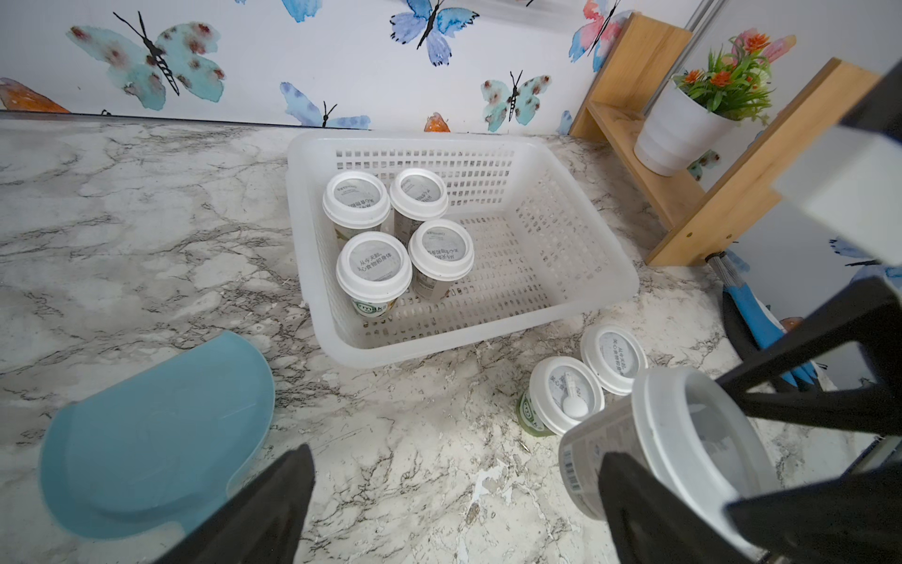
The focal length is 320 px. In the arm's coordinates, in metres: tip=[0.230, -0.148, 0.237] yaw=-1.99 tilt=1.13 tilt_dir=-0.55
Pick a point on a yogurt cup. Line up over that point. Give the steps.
Yogurt cup: pixel (374, 271)
Where the gripper would land: (386, 516)
Offset right in the image ≈ -0.041 m
Offset up in the image ≈ 0.170 m
Image right, in the arm's axes = (cos(yaw), sin(yaw)) = (cos(-1.99), sin(-1.99)) = (-0.407, -0.913)
Image up, in the arm's axes = (-sin(yaw), cos(yaw)) = (0.913, -0.407)
Move = offset right * image right + offset up * image up = -0.041 * (-0.407, -0.913) + 0.170 * (0.913, -0.407) = (0.172, -0.032) m
Target = tip + move = (0.230, -0.148) + (0.172, -0.032) = (0.402, -0.180) m
Distance to move = sqrt(0.172^2 + (-0.032)^2) = 0.175 m
Lined up already (within 0.02 m)? 0.175 >= 0.02, so no
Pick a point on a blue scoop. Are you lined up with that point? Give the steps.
Blue scoop: pixel (145, 451)
Where the gripper would land: (386, 516)
Offset right in the image ≈ -0.192 m
Offset up in the image ≈ 0.036 m
Image right, in the arm's axes = (cos(yaw), sin(yaw)) = (cos(-1.99), sin(-1.99)) = (-0.407, -0.913)
Image up, in the arm's axes = (-sin(yaw), cos(yaw)) = (0.913, -0.407)
Move = offset right * image right + offset up * image up = -0.192 * (-0.407, -0.913) + 0.036 * (0.913, -0.407) = (0.111, 0.161) m
Target = tip + move = (0.230, -0.148) + (0.111, 0.161) = (0.341, 0.013) m
Distance to move = sqrt(0.111^2 + 0.161^2) = 0.196 m
Lined up (within 0.02 m)? 0.196 >= 0.02, so no
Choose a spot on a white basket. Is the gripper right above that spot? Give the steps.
White basket: pixel (552, 269)
Where the gripper would land: (386, 516)
Offset right in the image ≈ 0.190 m
Offset up in the image ≈ 0.266 m
Image right, in the arm's axes = (cos(yaw), sin(yaw)) = (cos(-1.99), sin(-1.99)) = (-0.407, -0.913)
Image up, in the arm's axes = (-sin(yaw), cos(yaw)) = (0.913, -0.407)
Move = offset right * image right + offset up * image up = 0.190 * (-0.407, -0.913) + 0.266 * (0.913, -0.407) = (0.166, -0.282) m
Target = tip + move = (0.230, -0.148) + (0.166, -0.282) = (0.396, -0.430) m
Distance to move = sqrt(0.166^2 + (-0.282)^2) = 0.327 m
Lined up (within 0.02 m)? 0.327 >= 0.02, so no
